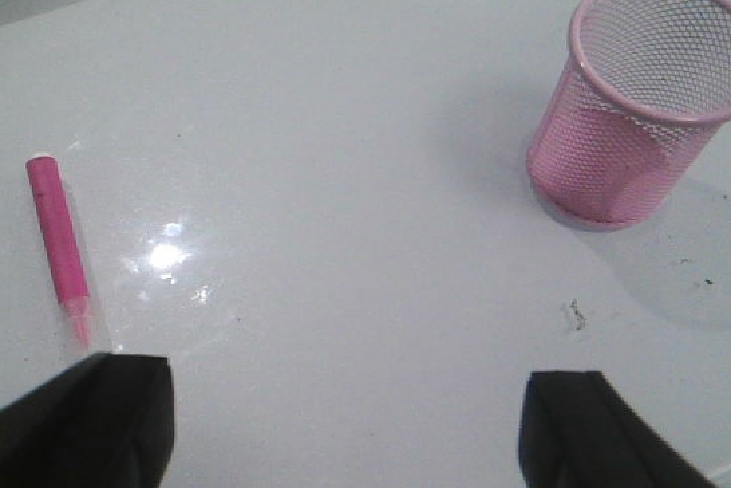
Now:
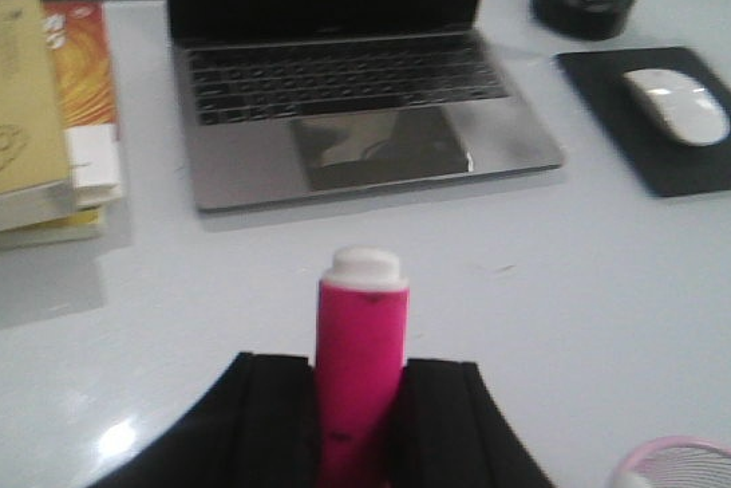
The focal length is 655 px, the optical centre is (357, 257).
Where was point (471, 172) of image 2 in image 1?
out of view
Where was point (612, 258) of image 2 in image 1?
out of view
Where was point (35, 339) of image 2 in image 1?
[58, 24]
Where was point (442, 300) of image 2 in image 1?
out of view
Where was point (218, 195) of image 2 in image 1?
out of view
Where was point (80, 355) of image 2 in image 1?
[101, 32]
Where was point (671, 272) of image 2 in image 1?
out of view
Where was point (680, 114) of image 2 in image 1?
out of view
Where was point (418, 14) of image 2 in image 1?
out of view
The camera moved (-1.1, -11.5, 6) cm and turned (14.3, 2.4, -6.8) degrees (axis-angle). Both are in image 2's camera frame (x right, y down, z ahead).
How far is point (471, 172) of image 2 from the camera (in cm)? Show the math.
Match in image 1: out of view, so can't triangulate
Depth by eye ≈ 52.5 cm
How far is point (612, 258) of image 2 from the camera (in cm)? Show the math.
Match in image 1: out of view, so can't triangulate
Depth by eye ≈ 49.3 cm
